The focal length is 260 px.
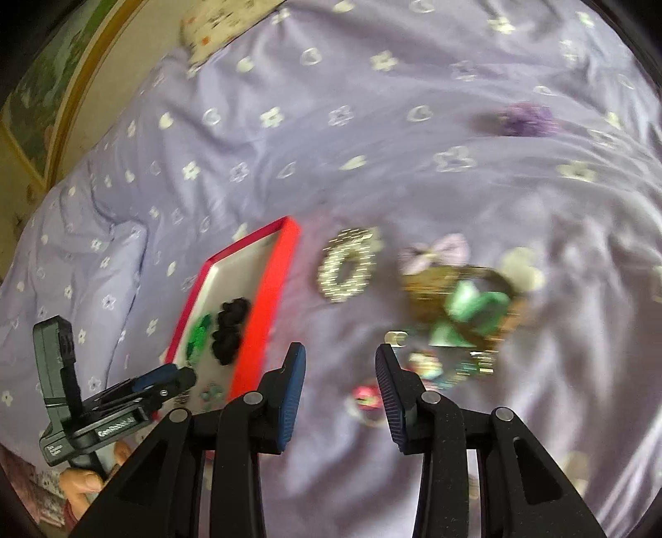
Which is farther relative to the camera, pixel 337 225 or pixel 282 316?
pixel 337 225

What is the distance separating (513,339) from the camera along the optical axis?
5.12 inches

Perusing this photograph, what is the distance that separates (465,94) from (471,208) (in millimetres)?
265

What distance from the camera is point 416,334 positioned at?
0.171 m

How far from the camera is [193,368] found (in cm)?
29.9

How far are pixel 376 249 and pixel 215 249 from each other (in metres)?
0.354

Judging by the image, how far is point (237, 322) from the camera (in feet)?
0.918

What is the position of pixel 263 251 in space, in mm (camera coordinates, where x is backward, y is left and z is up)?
(-351, 104, 46)

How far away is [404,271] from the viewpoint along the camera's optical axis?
0.179m

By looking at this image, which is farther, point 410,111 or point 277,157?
point 277,157

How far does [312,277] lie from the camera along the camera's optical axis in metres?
0.266

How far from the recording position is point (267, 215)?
1.325 ft

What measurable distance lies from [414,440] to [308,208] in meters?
0.319

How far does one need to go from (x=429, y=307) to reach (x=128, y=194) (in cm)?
87.4

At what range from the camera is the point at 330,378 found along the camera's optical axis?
18.6cm

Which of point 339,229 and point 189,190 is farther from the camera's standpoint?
point 189,190

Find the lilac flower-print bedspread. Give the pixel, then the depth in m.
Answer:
(372, 174), 0.295 m

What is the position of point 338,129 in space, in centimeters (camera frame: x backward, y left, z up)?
(-39.4, -0.4, 27.5)
